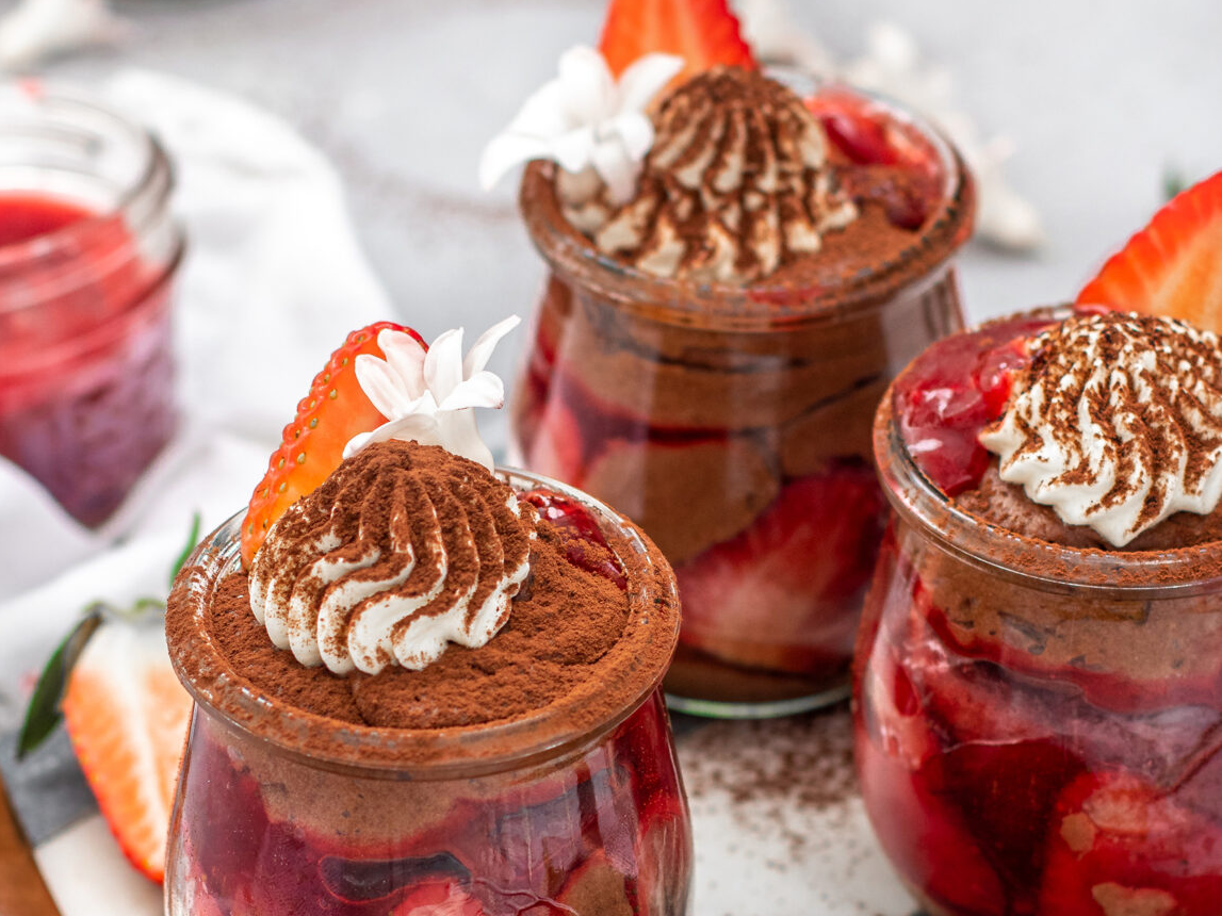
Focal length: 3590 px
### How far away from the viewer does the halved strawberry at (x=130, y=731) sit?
It's roughly 546mm from the lens.

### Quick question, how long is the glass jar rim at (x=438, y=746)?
It comes to about 60mm.

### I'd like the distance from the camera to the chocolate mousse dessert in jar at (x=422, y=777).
I'd say 433mm.

